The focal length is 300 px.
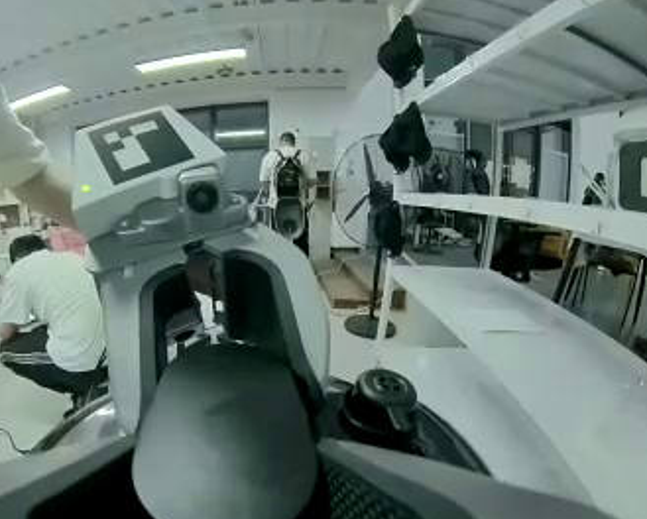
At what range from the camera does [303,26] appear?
299.4cm

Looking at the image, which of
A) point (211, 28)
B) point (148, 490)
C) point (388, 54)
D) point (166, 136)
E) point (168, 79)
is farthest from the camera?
point (168, 79)

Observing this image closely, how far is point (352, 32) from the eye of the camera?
317.6 centimetres

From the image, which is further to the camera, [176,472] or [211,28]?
[211,28]

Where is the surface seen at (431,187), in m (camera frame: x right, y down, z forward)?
(1.685, -1.104, 4.739)

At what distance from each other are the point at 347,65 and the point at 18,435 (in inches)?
211.46

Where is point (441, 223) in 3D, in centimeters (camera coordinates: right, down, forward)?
(193.9, -60.5, 503.9)

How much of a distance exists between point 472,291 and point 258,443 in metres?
1.387

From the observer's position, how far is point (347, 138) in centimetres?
450.1

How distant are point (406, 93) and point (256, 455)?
5.463 feet

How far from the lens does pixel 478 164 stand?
6.998 feet

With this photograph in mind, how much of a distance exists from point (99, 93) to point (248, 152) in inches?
105.05

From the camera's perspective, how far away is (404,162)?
1439 millimetres

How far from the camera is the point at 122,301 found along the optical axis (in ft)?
0.389

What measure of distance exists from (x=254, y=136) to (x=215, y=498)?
5.214 meters

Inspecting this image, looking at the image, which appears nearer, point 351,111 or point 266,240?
point 266,240

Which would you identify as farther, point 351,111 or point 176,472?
point 351,111

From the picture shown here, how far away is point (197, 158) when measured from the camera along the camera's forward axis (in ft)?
0.510

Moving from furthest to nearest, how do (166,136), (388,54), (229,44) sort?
(229,44) > (388,54) > (166,136)

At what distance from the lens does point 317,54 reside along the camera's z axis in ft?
12.405

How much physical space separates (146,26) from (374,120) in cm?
318.2

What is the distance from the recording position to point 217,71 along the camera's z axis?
13.147 ft

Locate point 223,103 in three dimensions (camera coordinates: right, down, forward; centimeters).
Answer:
(-149.1, -261.0, 447.7)
